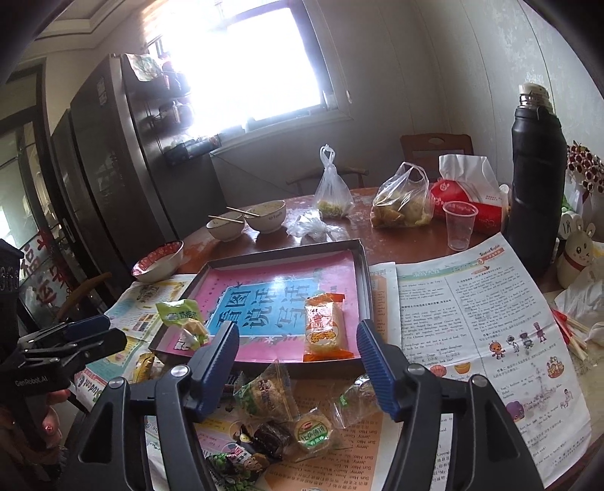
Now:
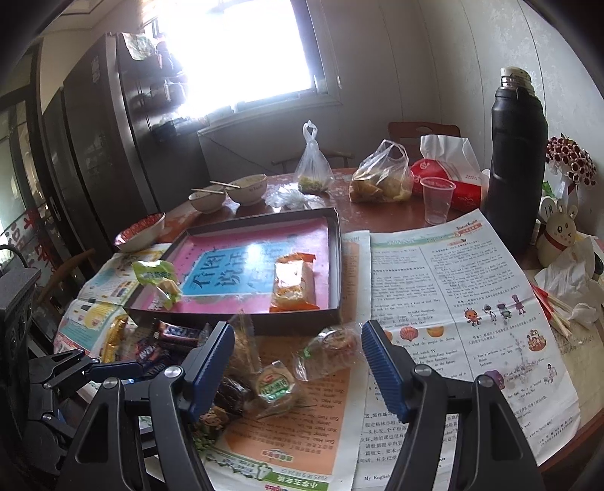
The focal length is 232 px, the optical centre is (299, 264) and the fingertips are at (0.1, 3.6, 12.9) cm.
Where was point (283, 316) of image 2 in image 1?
[318, 365]
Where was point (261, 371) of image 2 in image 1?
[299, 419]
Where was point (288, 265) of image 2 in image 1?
[319, 308]
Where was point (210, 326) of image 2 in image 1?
[245, 373]
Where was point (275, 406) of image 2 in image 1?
[314, 452]
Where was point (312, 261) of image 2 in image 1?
[342, 301]
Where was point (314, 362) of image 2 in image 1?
[350, 409]
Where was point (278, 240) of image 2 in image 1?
[303, 275]
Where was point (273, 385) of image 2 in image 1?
[311, 432]
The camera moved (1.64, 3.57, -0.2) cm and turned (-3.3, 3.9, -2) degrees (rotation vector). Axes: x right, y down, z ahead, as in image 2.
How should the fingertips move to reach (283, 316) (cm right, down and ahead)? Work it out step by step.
Same point in image 1: (318, 365)
Lens distortion: too large to triangulate
Estimated depth ≈ 21.7 cm
Right of the camera ≈ -1.6 cm
Down from the camera ≈ 5.0 cm
From the fingertips = (right, down, depth) - fingertips = (-1.6, 5.0, 21.7) - (0.1, 3.6, 12.9) = (-1.7, 1.4, 8.8) cm
Between the fingers? no
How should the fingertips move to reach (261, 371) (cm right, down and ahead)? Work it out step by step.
Same point in image 1: (299, 419)
Lens distortion: too large to triangulate
Estimated depth ≈ 18.4 cm
Right of the camera ≈ -3.3 cm
Down from the camera ≈ 9.3 cm
From the fingertips = (right, down, depth) - fingertips = (-3.3, 9.3, 18.4) - (0.1, 3.6, 12.9) = (-3.4, 5.7, 5.5) cm
Between the fingers? no
